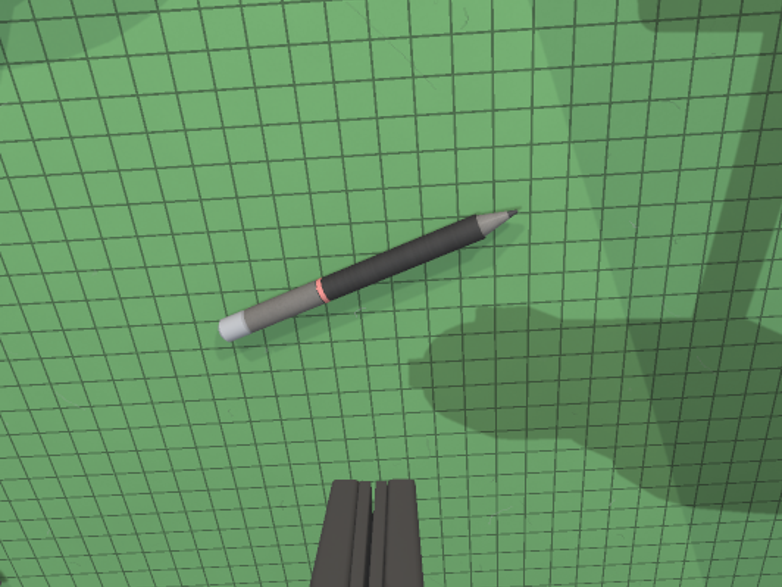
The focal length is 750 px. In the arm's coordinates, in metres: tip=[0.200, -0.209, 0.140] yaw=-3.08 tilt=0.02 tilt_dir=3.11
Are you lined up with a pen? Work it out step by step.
Pen: at (362, 274)
Spot straight below the gripper: (384, 281)
Error right in the image ≈ -0.007 m
Error up in the image ≈ 0.007 m
Image right, in the arm's axes = (cos(yaw), sin(yaw)) = (cos(-3.08), sin(-3.08)) = (-0.998, -0.062)
Image up, in the arm's axes = (-sin(yaw), cos(yaw)) = (0.062, -0.998)
Move = error right × image right + error up × image up = -0.007 × (-0.998, -0.062) + 0.007 × (0.062, -0.998) = (0.007, -0.007) m
New position = tip + move = (0.200, -0.209) + (0.007, -0.007) = (0.207, -0.216) m
Distance to move = √(0.007² + (-0.007)²) = 0.010 m
Lined up (within 0.02 m)? 0.010 < 0.02, so yes
